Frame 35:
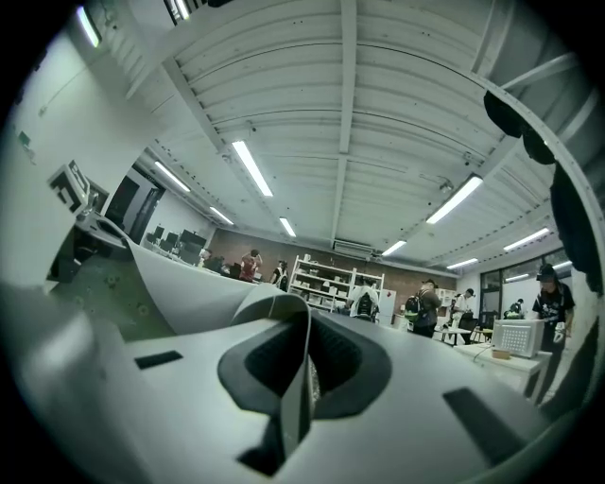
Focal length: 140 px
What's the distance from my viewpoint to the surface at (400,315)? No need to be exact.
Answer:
roughly 4.0 m
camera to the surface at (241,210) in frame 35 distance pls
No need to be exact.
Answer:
roughly 4.6 m
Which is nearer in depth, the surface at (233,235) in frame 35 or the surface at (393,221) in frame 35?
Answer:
the surface at (393,221) in frame 35
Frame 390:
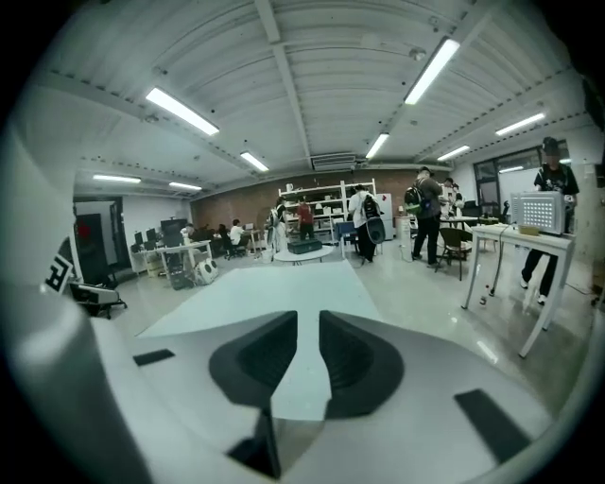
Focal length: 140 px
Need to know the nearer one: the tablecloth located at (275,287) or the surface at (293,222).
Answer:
the tablecloth located at (275,287)
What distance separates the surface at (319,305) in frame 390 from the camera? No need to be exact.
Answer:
roughly 0.4 m
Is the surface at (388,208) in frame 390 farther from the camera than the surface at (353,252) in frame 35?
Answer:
no
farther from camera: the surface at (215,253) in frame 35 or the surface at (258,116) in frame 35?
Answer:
the surface at (215,253) in frame 35
